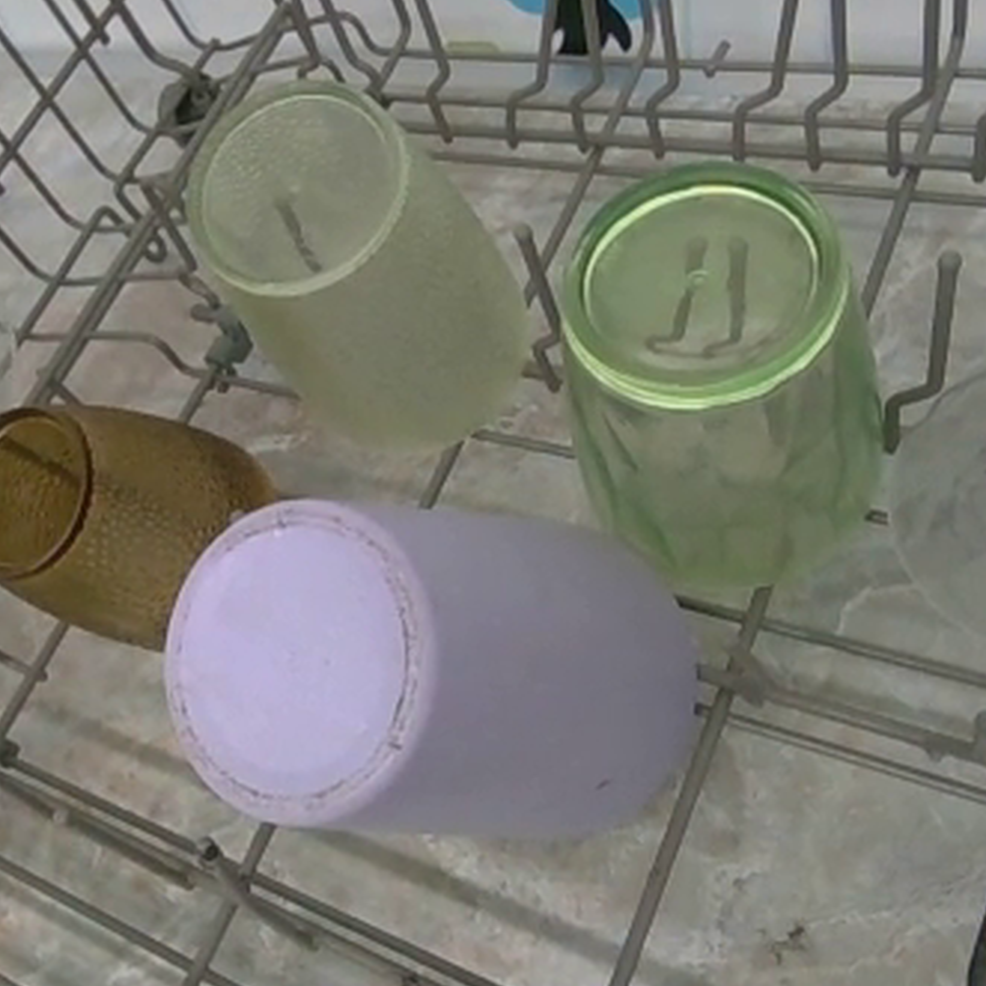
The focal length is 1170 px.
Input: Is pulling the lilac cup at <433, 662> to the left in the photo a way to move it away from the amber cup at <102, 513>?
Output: no
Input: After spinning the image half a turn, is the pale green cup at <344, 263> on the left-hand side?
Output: no
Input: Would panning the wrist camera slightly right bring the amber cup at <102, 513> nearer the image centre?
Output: no
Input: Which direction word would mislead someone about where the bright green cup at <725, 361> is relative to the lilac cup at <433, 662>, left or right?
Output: left
